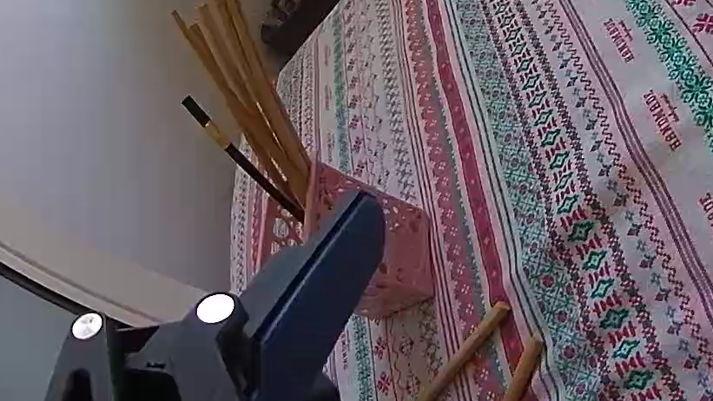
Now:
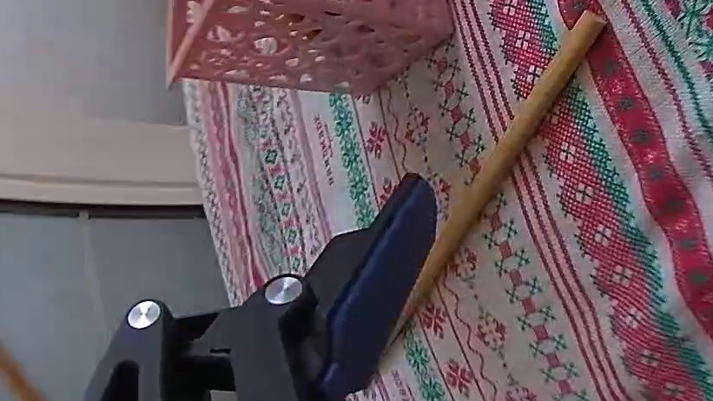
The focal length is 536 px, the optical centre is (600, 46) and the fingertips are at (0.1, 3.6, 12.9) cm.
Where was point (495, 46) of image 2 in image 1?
[455, 309]
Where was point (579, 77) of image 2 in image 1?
[494, 335]
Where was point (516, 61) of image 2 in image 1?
[465, 320]
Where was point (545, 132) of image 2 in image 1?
[474, 361]
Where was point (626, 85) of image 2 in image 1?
[516, 343]
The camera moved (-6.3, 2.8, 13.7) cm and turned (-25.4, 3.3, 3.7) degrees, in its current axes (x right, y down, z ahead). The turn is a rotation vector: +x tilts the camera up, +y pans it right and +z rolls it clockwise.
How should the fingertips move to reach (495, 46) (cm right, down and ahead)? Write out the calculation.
Match in image 1: (455, 309)
Lens distortion: too large to triangulate
Depth by eye ≈ 19.0 cm
Right of the camera = (x - centre x) · depth / focal length = (495 - 600) · 19.0 / 536 = -3.7 cm
Down from the camera = (y - centre y) · depth / focal length = (46 - 46) · 19.0 / 536 = 0.0 cm
From the fingertips = (right, down, depth) - fingertips = (-3.7, 0.0, 19.0) - (0.1, 3.6, 12.9) = (-3.8, -3.6, 6.1) cm
If I closed now, would that point be between the fingertips? no
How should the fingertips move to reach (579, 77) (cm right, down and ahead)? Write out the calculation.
Match in image 1: (494, 335)
Lens distortion: too large to triangulate
Depth by eye ≈ 16.9 cm
Right of the camera = (x - centre x) · depth / focal length = (579 - 600) · 16.9 / 536 = -0.7 cm
Down from the camera = (y - centre y) · depth / focal length = (77 - 46) · 16.9 / 536 = 1.0 cm
From the fingertips = (right, down, depth) - fingertips = (-0.7, 1.0, 16.9) - (0.1, 3.6, 12.9) = (-0.8, -2.6, 4.0) cm
If I closed now, would that point be between the fingertips? no
